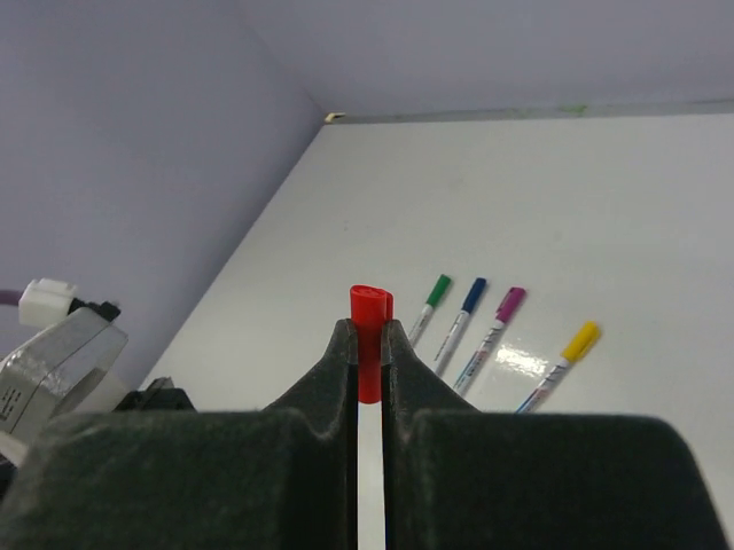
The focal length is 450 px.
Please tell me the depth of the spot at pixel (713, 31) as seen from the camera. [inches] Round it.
That's 17 in.
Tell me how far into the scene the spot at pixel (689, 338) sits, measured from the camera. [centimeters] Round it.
Roughly 36 cm.
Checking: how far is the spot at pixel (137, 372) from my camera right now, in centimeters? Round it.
It's about 77 cm away.
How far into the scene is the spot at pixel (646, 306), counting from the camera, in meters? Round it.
Approximately 0.39 m.
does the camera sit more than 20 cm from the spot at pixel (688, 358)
yes
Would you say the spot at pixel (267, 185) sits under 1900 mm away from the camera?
yes
